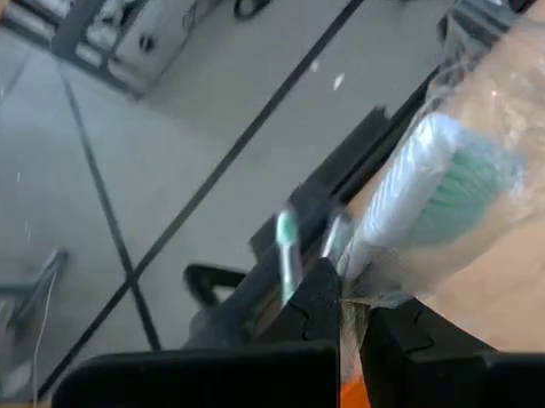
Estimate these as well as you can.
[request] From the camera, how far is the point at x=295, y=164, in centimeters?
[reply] 158.1 centimeters.
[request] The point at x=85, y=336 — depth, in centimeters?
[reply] 214.8 centimeters.
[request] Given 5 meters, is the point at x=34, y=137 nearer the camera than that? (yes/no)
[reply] Yes.
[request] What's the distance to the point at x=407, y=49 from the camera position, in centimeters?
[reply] 138.9 centimeters.
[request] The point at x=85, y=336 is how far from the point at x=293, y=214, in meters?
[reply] 2.219 meters.
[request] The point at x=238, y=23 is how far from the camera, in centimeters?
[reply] 212.5 centimeters.
